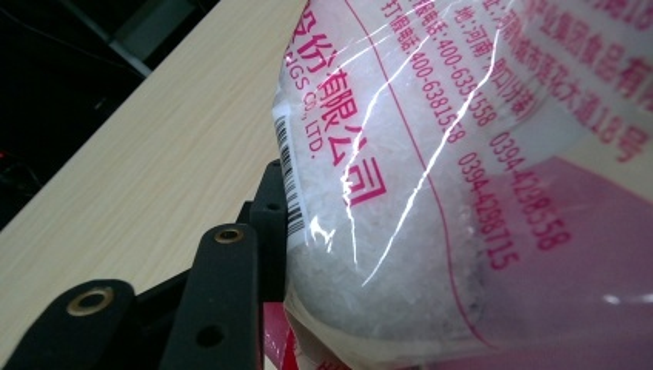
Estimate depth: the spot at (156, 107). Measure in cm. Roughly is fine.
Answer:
37 cm.
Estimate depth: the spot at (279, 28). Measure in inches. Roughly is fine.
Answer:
13 in.
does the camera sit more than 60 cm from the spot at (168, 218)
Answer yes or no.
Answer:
No.
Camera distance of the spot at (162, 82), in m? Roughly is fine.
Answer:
0.39 m.
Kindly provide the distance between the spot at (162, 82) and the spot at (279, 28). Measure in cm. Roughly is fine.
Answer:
16 cm.
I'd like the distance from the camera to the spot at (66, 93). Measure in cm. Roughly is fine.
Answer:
127 cm.
